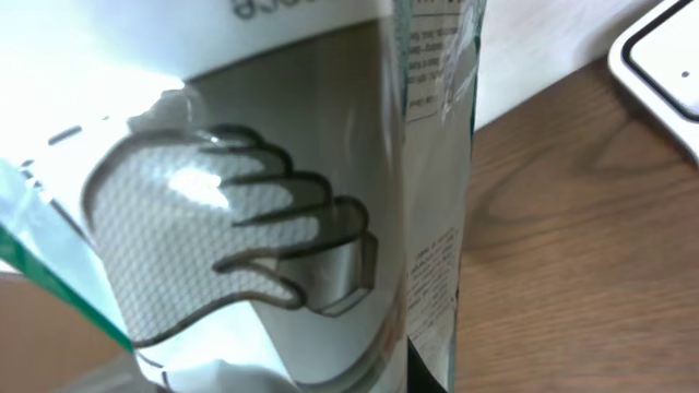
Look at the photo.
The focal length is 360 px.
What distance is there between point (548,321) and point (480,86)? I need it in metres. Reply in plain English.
Point (548,321) and point (480,86) sit about 0.243 metres from each other.

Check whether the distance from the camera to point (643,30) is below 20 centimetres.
No.

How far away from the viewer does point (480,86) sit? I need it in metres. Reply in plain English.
The camera sees point (480,86) at a depth of 0.373 metres.

